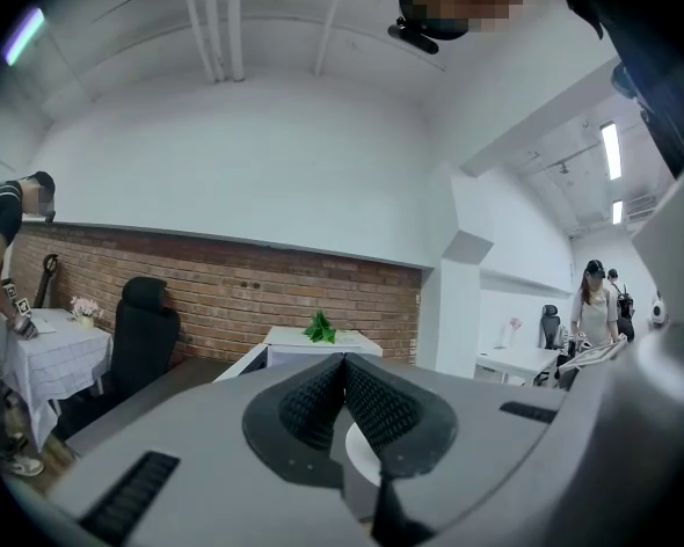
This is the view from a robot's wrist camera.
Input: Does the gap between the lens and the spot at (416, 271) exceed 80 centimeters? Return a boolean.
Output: true
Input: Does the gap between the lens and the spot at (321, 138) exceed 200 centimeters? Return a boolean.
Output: false
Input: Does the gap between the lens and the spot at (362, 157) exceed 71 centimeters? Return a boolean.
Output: true
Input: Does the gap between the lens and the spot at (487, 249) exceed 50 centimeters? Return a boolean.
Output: true
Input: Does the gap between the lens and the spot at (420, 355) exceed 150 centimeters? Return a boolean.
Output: false
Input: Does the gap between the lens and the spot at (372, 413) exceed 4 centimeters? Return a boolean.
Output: true
